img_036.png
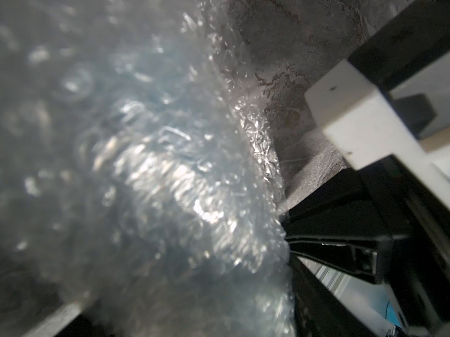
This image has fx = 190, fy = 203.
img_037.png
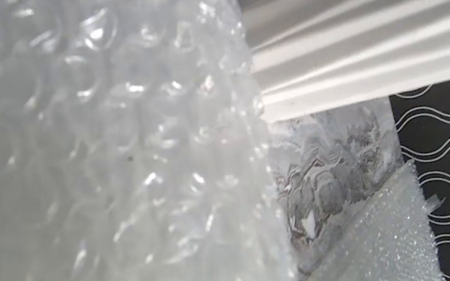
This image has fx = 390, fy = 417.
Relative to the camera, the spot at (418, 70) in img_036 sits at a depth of 6.3 centimetres.
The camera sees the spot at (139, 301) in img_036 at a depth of 6.9 centimetres.
